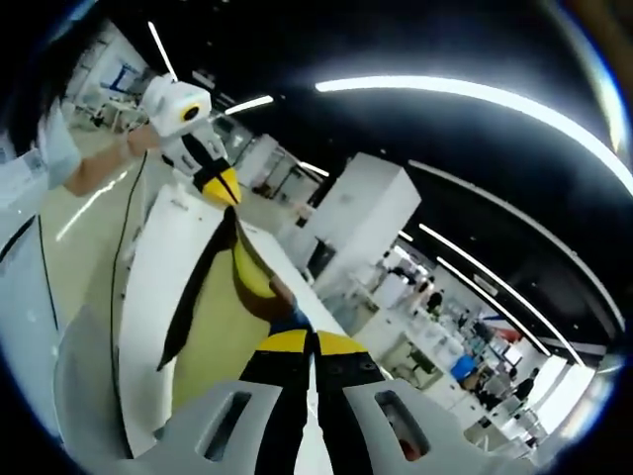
Compute the depth of the surface at x=369, y=270 in camera coordinates.

Approximately 2.78m.

What's the spatial distance between the surface at x=355, y=93 and the surface at x=441, y=166?

~1.60m

distance from camera to the surface at x=441, y=166?

I'd say 2.50m.

